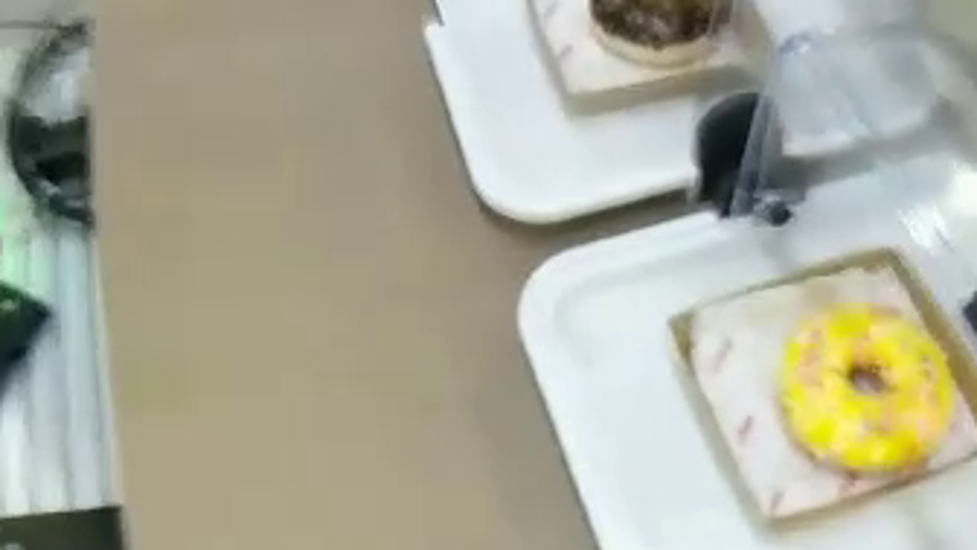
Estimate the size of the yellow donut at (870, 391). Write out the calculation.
Actual size ≈ 9.3 cm
Opposite edges: (780, 389), (955, 389)
Apparent size = 955 - 780 = 175 px
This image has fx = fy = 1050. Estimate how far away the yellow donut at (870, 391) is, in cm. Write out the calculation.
Distance from the camera = focal length * actual size / apparent size = 1050 * 9.3 / 175 = 55.8 cm
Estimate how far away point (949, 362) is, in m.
0.554
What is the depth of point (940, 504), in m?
0.528
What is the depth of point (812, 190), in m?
0.606
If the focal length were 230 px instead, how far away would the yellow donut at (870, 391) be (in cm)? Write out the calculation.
Distance from the camera = focal length * actual size / apparent size = 230 * 9.3 / 175 = 12.2 cm
